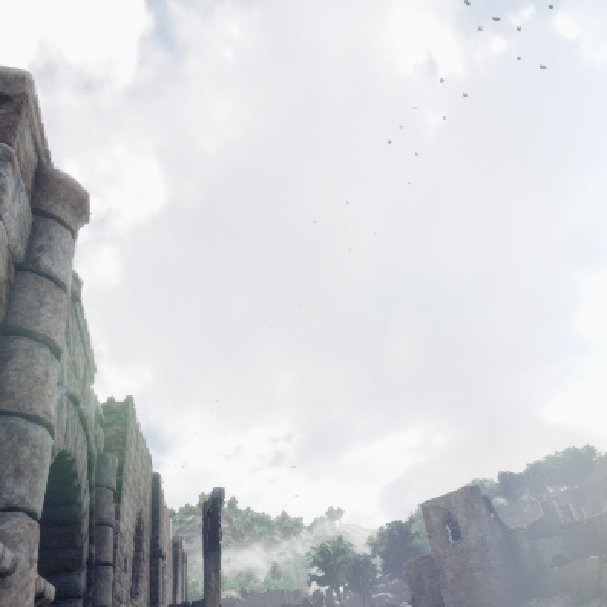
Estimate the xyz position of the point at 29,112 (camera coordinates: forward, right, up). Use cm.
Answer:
(452, -226, 155)

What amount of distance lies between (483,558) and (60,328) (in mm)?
44936

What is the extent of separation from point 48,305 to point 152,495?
20073mm

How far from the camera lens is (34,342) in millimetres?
3836

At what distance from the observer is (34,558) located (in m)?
3.17

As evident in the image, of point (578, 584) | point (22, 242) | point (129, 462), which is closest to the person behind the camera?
point (22, 242)

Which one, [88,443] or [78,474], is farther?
[88,443]

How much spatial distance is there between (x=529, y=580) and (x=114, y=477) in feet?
143

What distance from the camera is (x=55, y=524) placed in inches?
268

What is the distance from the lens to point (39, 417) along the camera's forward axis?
3.57m

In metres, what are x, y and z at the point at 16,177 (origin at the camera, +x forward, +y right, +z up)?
(4.03, -2.15, 0.91)

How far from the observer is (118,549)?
1193 centimetres

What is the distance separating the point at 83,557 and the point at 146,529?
1377cm

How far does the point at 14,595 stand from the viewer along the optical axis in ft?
9.49

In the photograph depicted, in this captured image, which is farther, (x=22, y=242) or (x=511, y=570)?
(x=511, y=570)

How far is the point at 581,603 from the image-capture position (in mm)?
32261

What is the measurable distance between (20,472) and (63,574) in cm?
470

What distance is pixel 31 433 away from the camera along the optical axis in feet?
11.4

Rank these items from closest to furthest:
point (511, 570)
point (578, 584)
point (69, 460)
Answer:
1. point (69, 460)
2. point (578, 584)
3. point (511, 570)

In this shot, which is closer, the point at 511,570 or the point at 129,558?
the point at 129,558

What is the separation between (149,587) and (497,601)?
31.3 meters

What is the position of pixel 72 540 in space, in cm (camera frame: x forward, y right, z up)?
(687, -323, -339)

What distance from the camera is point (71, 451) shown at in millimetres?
6065
